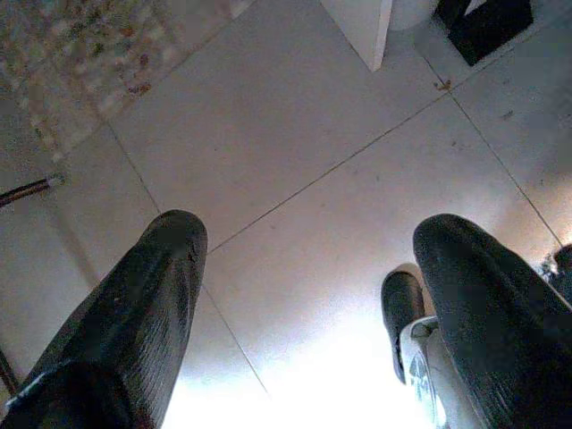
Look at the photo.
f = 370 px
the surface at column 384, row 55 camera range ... 63.3cm.
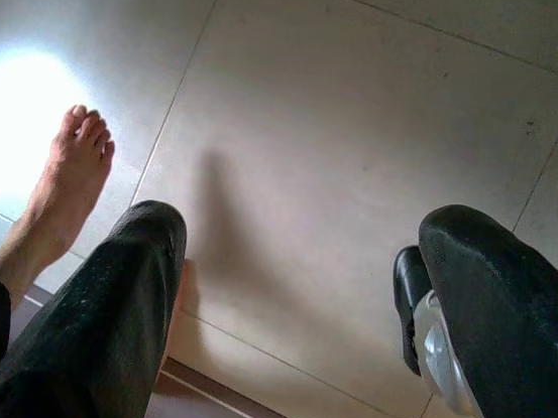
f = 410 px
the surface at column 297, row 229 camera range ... 63.2cm.
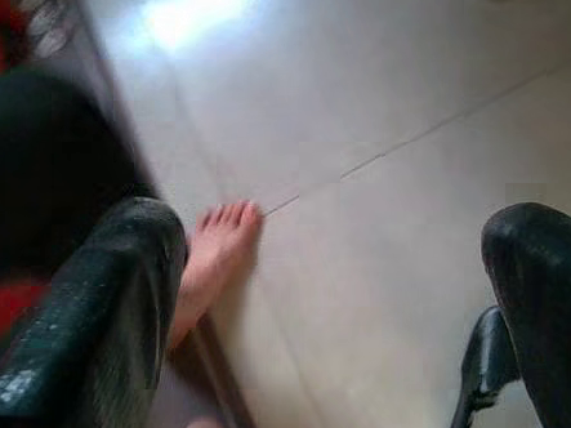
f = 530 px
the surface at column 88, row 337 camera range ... 6.2cm.
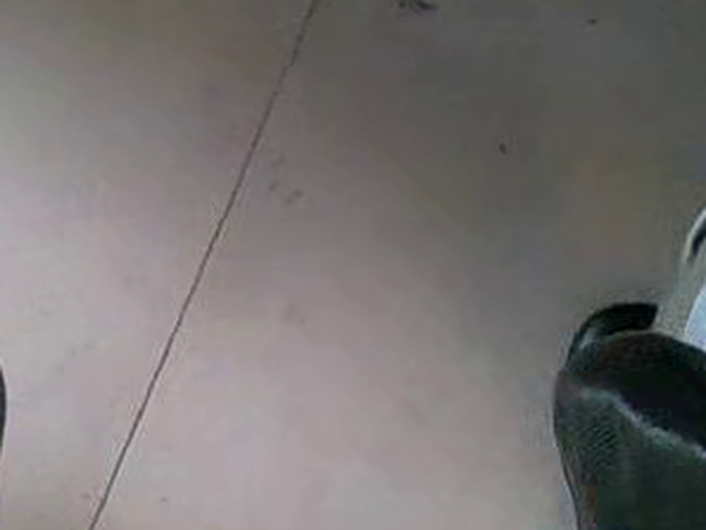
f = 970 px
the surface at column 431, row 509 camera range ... 57.1cm.
